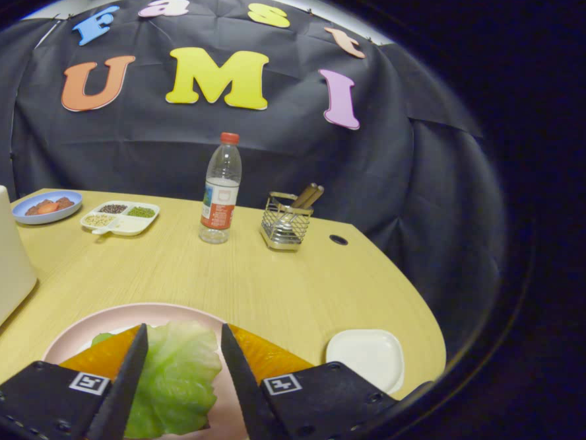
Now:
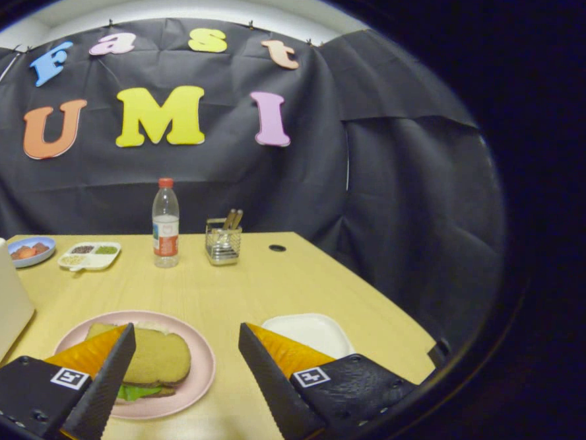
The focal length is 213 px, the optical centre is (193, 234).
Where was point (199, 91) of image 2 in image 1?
[263, 58]
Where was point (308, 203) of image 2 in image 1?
[367, 195]
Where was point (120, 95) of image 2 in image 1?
[174, 52]
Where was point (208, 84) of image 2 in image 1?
[273, 54]
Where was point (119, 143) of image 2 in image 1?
[169, 98]
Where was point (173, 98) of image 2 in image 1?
[233, 60]
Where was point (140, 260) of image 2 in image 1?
[182, 230]
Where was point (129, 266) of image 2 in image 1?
[167, 235]
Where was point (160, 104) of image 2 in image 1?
[218, 65]
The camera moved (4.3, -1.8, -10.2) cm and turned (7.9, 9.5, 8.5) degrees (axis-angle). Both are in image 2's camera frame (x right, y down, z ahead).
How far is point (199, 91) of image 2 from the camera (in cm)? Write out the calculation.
Match in image 1: (263, 58)
Lens distortion: too large to triangulate
Depth ≈ 70.3 cm
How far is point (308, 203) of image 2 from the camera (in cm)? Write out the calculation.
Match in image 1: (367, 195)
Lens distortion: too large to triangulate
Depth ≈ 89.9 cm
